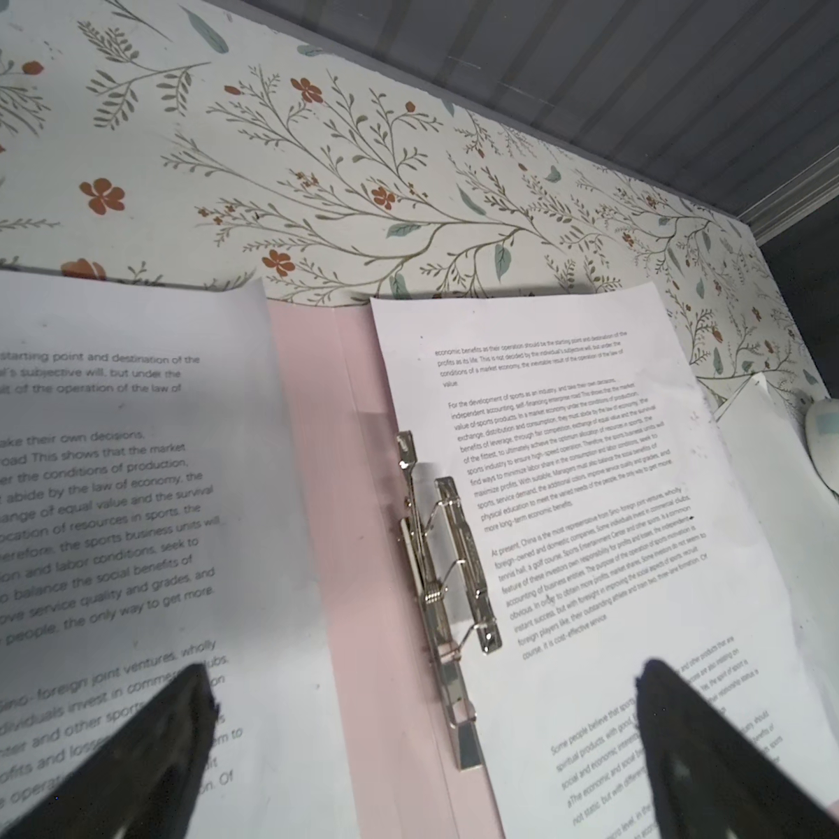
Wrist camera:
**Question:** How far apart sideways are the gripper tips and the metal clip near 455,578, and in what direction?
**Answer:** Should be 1.6 cm to the right.

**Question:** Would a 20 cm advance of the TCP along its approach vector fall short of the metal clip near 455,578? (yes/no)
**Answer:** no

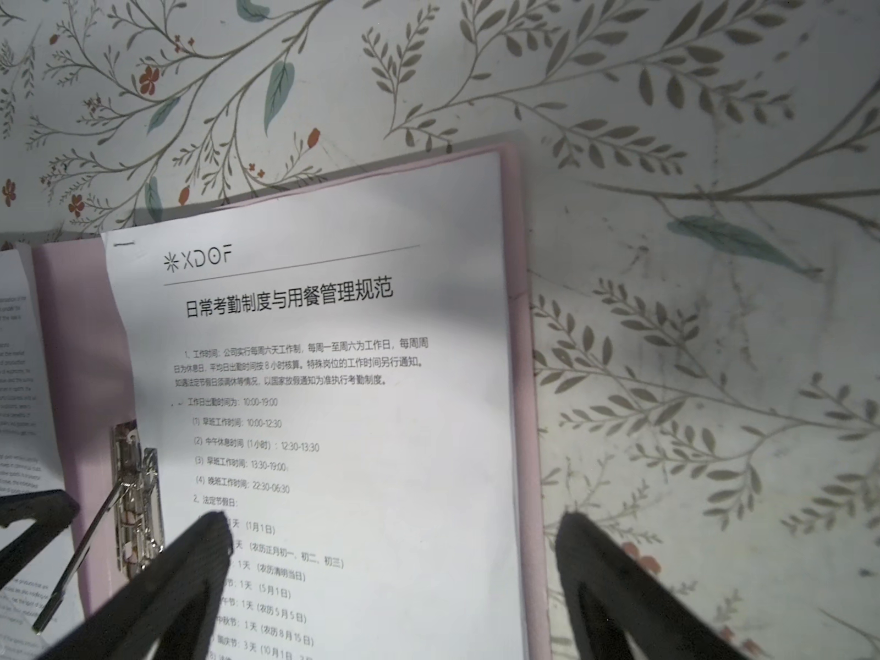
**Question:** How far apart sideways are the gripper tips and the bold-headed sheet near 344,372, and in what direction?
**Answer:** Should be 2.1 cm to the left.

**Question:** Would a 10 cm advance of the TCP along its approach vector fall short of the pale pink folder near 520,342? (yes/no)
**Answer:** no

